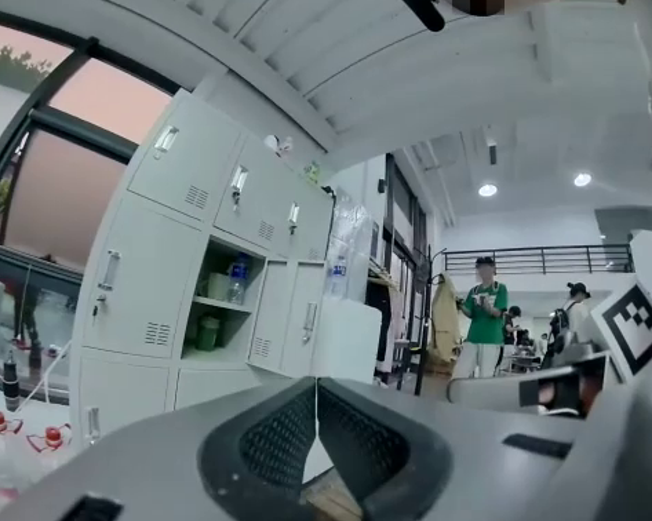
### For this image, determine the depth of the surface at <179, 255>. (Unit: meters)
0.546 m

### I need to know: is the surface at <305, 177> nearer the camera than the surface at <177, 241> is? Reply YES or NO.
NO

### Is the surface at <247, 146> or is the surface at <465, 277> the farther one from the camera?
the surface at <465, 277>

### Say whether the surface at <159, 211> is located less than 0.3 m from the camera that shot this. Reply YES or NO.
NO

